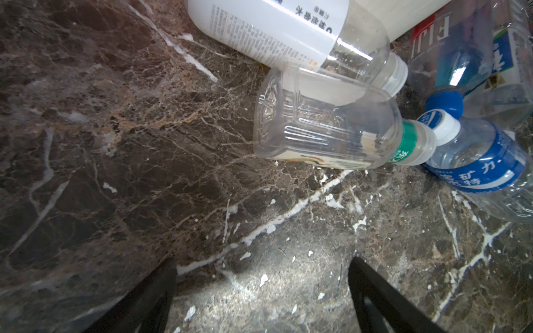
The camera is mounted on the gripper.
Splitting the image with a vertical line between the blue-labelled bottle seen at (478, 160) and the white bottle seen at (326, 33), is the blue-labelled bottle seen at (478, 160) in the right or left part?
right
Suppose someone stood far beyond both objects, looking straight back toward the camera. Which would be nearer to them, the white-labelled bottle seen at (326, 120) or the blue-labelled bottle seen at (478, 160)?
the blue-labelled bottle
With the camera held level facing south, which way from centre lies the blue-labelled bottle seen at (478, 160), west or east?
west
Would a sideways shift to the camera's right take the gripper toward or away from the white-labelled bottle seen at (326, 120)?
toward
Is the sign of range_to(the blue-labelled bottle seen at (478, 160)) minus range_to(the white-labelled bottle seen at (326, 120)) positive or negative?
positive
